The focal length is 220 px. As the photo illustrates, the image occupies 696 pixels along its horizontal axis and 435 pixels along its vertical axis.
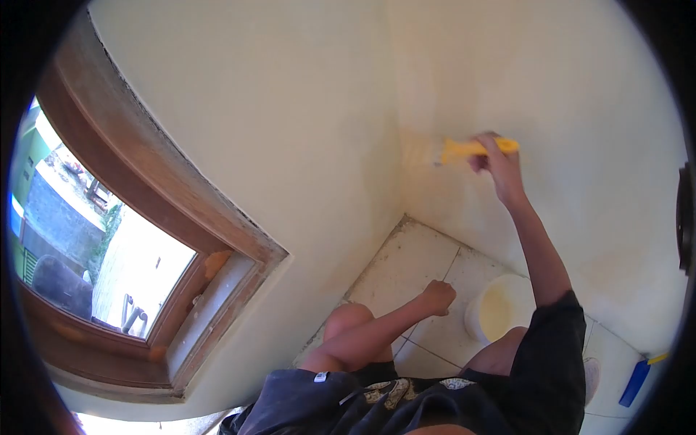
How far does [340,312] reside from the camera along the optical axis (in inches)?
16.33

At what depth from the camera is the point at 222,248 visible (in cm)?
33.7

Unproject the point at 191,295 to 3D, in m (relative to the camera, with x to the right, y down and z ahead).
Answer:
(-0.302, 0.142, 0.313)

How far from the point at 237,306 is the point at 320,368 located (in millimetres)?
183

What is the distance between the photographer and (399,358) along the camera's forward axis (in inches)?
24.23

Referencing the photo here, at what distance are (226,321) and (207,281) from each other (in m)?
0.083

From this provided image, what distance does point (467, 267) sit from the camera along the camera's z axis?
72.2 cm

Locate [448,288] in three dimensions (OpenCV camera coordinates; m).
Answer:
(0.202, 0.150, 0.433)

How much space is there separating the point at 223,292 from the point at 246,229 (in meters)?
0.147

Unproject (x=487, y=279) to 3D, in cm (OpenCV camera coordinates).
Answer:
(48.0, 21.7, 67.8)

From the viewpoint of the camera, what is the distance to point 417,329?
0.650m

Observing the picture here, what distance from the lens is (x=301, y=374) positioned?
25.0 centimetres

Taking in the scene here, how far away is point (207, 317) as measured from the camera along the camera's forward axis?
31.1 cm

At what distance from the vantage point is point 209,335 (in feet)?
1.006

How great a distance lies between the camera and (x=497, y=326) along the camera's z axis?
55.3 centimetres
